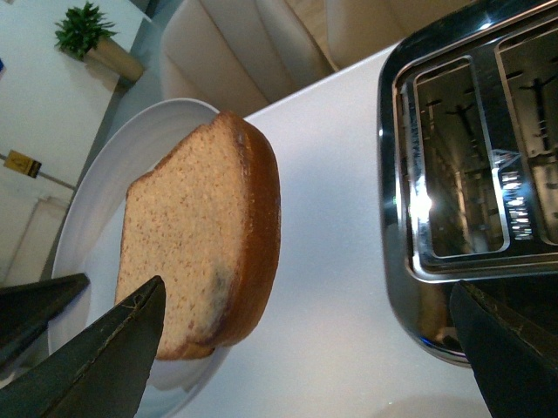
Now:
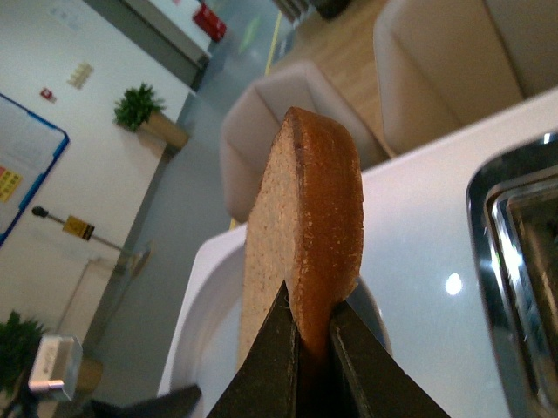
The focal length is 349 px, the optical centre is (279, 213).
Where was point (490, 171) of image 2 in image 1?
[405, 46]
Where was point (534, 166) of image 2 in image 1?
[446, 38]
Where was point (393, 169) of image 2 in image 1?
[335, 83]
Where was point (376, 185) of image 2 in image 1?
[317, 101]
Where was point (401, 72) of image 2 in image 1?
out of view
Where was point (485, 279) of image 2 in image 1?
[385, 157]
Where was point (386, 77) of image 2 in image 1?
out of view
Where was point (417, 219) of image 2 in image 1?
[353, 133]
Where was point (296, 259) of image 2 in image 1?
moved
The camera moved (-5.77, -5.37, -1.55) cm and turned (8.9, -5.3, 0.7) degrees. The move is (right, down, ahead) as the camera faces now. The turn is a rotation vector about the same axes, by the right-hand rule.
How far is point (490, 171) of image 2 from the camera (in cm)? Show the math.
Same point in image 1: (405, 46)
Lens distortion: small
Corrected for the turn = (405, 46) rotated by (-8.9, 5.3, -0.7) degrees = (432, 102)
Parallax in y = 102 - 171 = -69 px
Pixels from centre = 102 - 213 = -111 px
Depth = (focal length * move down - pixels from centre * move ahead) / parallax = (349 * (-5.37) - (-111) * (-1.55)) / (-69) = (-1874.13 - 172.05) / (-69) = -2046.18 / (-69) = 29.7 cm
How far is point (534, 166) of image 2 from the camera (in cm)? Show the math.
Same point in image 1: (446, 38)
Lens distortion: small
Corrected for the turn = (446, 38) rotated by (-8.9, 5.3, -0.7) degrees = (473, 93)
Parallax in y = 93 - 166 = -73 px
Pixels from centre = 93 - 213 = -120 px
Depth = (focal length * move down - pixels from centre * move ahead) / parallax = (349 * (-5.37) - (-120) * (-1.55)) / (-73) = (-1874.13 - 186) / (-73) = -2060.13 / (-73) = 28.2 cm
